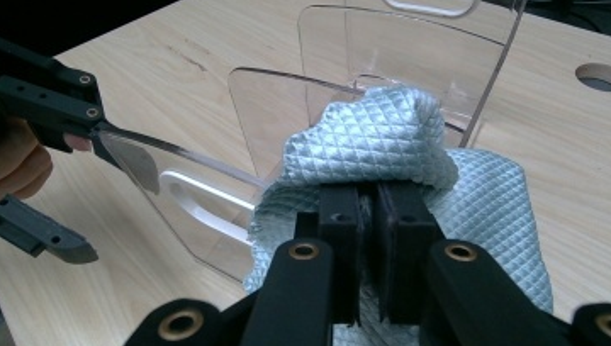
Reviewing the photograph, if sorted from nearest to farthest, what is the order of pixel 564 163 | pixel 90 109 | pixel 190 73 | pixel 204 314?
pixel 204 314
pixel 90 109
pixel 564 163
pixel 190 73

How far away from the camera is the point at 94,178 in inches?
13.61

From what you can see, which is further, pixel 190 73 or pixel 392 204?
pixel 190 73

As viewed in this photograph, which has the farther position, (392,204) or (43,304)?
(43,304)

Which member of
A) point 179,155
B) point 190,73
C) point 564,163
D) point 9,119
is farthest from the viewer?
point 190,73

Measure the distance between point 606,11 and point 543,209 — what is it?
1987 millimetres

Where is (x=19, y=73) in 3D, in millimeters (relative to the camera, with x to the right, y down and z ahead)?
(-146, -51, 193)

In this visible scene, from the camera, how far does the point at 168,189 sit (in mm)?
189

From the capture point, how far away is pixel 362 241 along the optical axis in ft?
0.269

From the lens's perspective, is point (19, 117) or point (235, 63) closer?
point (19, 117)

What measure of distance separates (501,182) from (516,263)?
0.099 feet

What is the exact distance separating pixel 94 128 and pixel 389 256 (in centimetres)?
17.1

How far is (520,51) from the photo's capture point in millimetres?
399

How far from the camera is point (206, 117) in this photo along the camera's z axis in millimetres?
386

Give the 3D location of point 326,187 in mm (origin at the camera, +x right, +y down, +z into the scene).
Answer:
(5, 4, 93)

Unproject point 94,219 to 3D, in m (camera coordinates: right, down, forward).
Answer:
(-0.176, 0.039, 0.315)

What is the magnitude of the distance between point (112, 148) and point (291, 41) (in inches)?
13.07

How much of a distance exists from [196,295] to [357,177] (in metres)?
0.207

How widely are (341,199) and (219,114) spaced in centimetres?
32.2

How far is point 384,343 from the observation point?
87 millimetres

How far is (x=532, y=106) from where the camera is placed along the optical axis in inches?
13.48

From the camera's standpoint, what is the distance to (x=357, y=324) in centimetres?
8.8

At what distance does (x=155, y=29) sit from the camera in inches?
20.66
